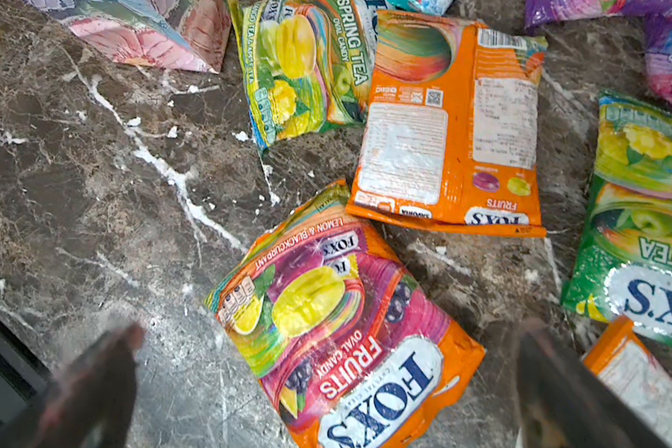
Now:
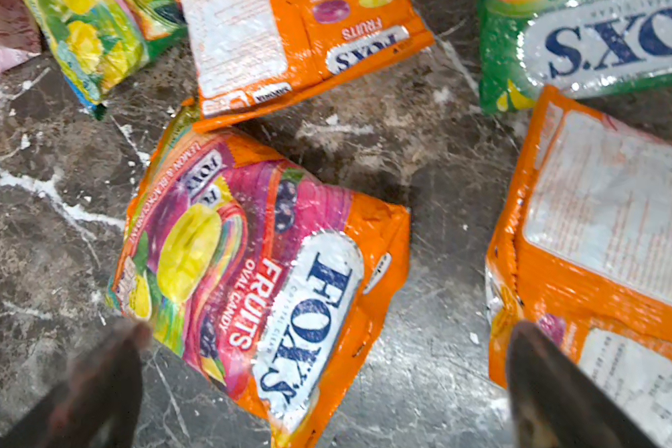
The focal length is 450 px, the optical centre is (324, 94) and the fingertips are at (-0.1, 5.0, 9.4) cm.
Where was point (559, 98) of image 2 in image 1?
[629, 329]
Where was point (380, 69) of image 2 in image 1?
[497, 235]
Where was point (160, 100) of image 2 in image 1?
[305, 162]
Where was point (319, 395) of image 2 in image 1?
out of view
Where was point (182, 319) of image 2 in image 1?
[282, 349]
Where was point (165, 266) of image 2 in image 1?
[285, 301]
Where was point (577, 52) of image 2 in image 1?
[648, 302]
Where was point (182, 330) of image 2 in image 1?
[277, 358]
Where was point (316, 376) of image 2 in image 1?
[376, 445]
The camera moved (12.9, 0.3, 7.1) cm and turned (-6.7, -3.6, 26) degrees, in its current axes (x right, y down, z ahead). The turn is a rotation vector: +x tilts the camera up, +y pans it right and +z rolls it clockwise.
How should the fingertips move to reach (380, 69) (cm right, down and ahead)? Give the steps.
Same point in image 1: (497, 235)
Lens distortion: small
Without the rotation = (497, 235) rotated by (6.7, 3.6, -26) degrees = (559, 88)
Parallax in x = 559 - 380 = 179 px
Pixels from centre = 559 - 324 = 235 px
Depth = (focal length * move right - pixels from centre * move ahead) / parallax = (450 * 12.9 - 235 * 7.1) / 179 = (5805 - 1668.5) / 179 = 4136.5 / 179 = 23.1 cm
Right of the camera = (x - centre x) * depth / focal length = (380 - 324) * 23.1 / 450 = 2.9 cm
Down from the camera = (y - centre y) * depth / focal length = (69 - 94) * 23.1 / 450 = -1.3 cm
Offset = (right, down, depth) - fingertips = (2.9, -1.3, 23.1) - (-0.1, 5.0, 9.4) = (3.0, -6.3, 13.7) cm
Would the fingertips close on that exact spot? no
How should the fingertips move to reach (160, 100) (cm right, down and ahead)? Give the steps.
Same point in image 1: (305, 162)
Lens distortion: small
Without the rotation = (305, 162) rotated by (6.7, 3.6, -26) degrees = (352, 106)
Parallax in x = 352 - 160 = 192 px
Pixels from centre = 352 - 324 = 28 px
Depth = (focal length * move right - pixels from centre * move ahead) / parallax = (450 * 12.9 - 28 * 7.1) / 192 = (5805 - 198.8) / 192 = 5606.2 / 192 = 29.2 cm
Right of the camera = (x - centre x) * depth / focal length = (160 - 324) * 29.2 / 450 = -10.6 cm
Down from the camera = (y - centre y) * depth / focal length = (100 - 94) * 29.2 / 450 = 0.4 cm
Offset = (right, down, depth) - fingertips = (-10.6, 0.4, 29.2) - (-0.1, 5.0, 9.4) = (-10.5, -4.6, 19.8) cm
Would the fingertips close on that exact spot? no
